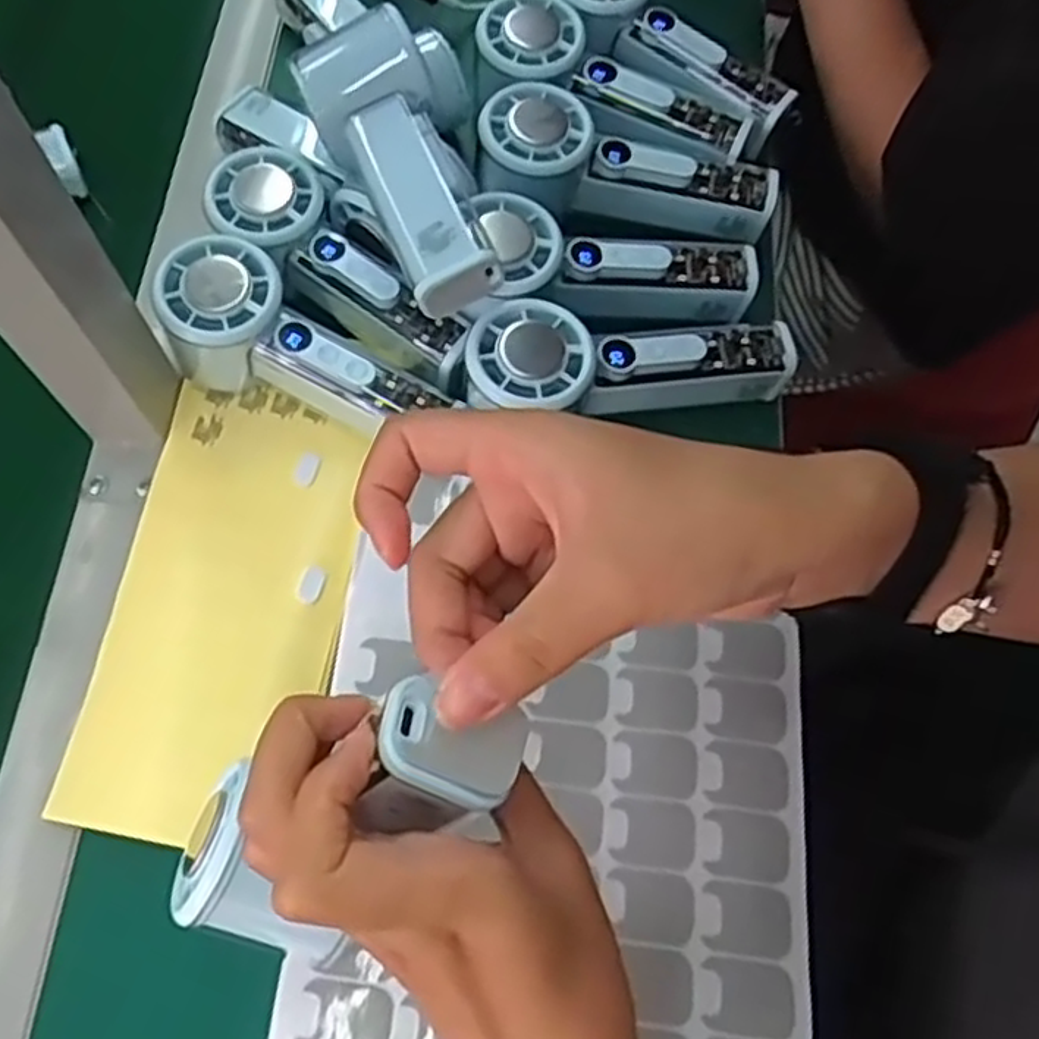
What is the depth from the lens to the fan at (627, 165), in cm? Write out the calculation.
Opposite edges: (478, 120), (766, 227)
Real span across the view ≈ 16.0 cm
Apparent span = √((766 − 478)² + (227 − 120)²) = 307 px
Focal length ≈ 920 px
Depth = focal length × real span ÷ apparent span = 920 × 16.0 ÷ 307 = 47.9 cm
